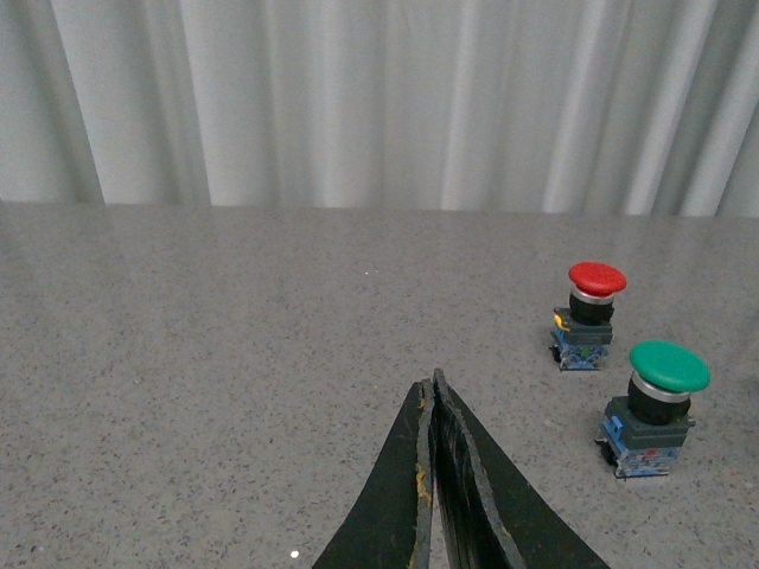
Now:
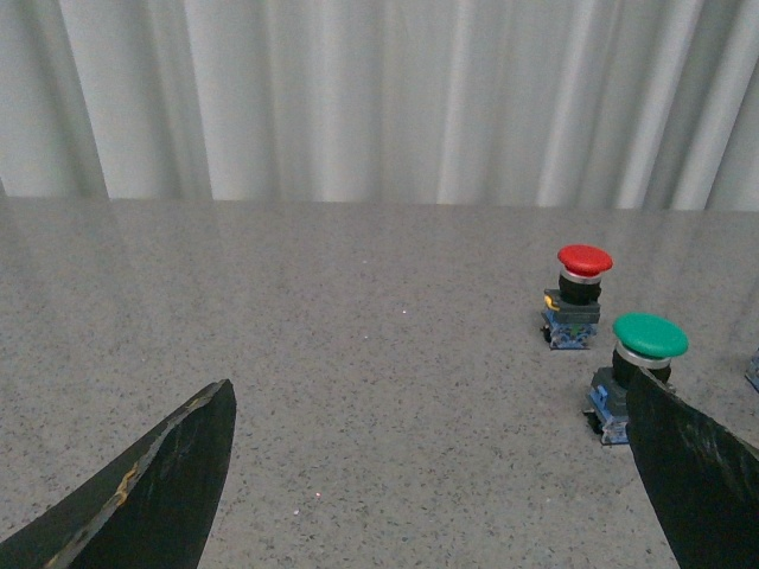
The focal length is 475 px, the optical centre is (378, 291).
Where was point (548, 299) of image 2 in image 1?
[558, 318]
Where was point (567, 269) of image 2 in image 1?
[578, 289]
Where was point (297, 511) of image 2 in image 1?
[295, 553]
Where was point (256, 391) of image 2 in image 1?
[254, 417]
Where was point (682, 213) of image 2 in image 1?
[693, 220]
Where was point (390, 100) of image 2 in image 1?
[393, 103]
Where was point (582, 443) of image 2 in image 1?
[595, 476]
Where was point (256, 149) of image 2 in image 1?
[255, 154]
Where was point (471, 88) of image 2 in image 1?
[476, 91]
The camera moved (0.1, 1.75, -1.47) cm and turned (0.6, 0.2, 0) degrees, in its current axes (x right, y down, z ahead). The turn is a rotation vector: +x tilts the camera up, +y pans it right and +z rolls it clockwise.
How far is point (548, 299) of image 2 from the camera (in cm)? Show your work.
Match in image 1: (558, 318)
Lens distortion: small
Corrected for the turn = (558, 318) rotated by (-0.6, -0.2, 0) degrees = (556, 323)
Parallax in y = 323 - 299 = 24 px
Pixels from centre = 323 - 291 = 32 px
Depth = (focal length × move down - pixels from centre × move ahead) / parallax = (475 × 1.75 - 32 × (-1.47)) / 24 = (831.25 - (-47.04)) / 24 = 878.29 / 24 = 36.6 cm
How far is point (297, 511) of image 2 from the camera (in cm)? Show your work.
Match in image 1: (295, 553)
Lens distortion: small
Corrected for the turn = (295, 553) rotated by (-0.6, -0.2, 0) degrees = (293, 560)
Parallax in y = 560 - 511 = 49 px
Pixels from centre = 560 - 291 = 269 px
Depth = (focal length × move down - pixels from centre × move ahead) / parallax = (475 × 1.75 - 269 × (-1.47)) / 49 = (831.25 - (-395.43)) / 49 = 1226.68 / 49 = 25.0 cm
